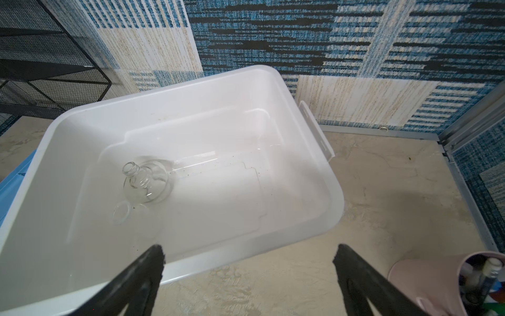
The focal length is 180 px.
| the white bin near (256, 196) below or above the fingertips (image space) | above |
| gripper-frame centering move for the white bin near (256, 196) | 1.7 centimeters right, 13.4 centimeters down |
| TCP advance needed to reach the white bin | 21.3 centimeters |
